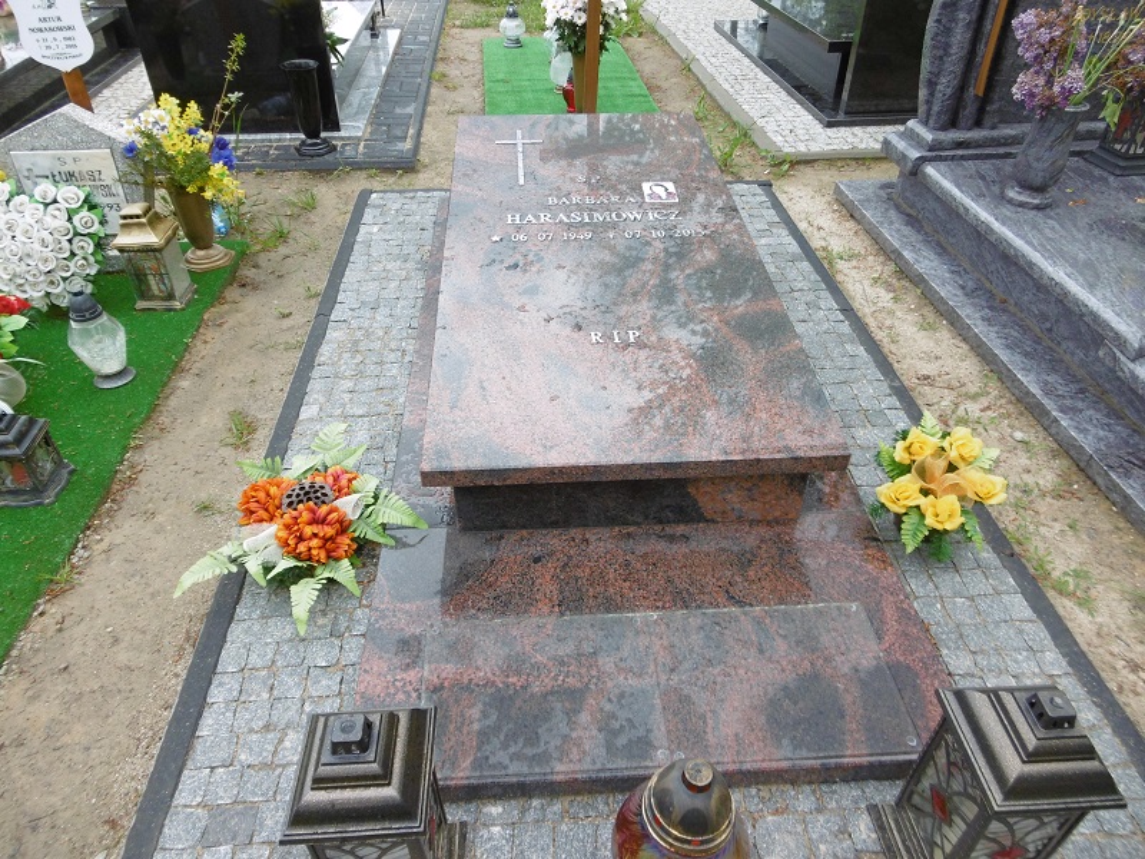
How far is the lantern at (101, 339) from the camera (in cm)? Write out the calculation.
Endpoints: (68, 296), (127, 383)
Actual span ≈ 27.6 cm
Span in the image = √((127 − 68)² + (383 − 296)²) = 105 px
Focal length ≈ 790 px
Depth = focal length × actual span ÷ span in the image = 790 × 27.6 ÷ 105 = 207.7 cm
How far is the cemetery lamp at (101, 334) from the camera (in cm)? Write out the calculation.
Endpoints: (69, 295), (128, 383)
Actual span ≈ 27.8 cm
Span in the image = √((128 − 69)² + (383 − 295)²) = 106 px
Depth = focal length × actual span ÷ span in the image = 790 × 27.8 ÷ 106 = 207.2 cm
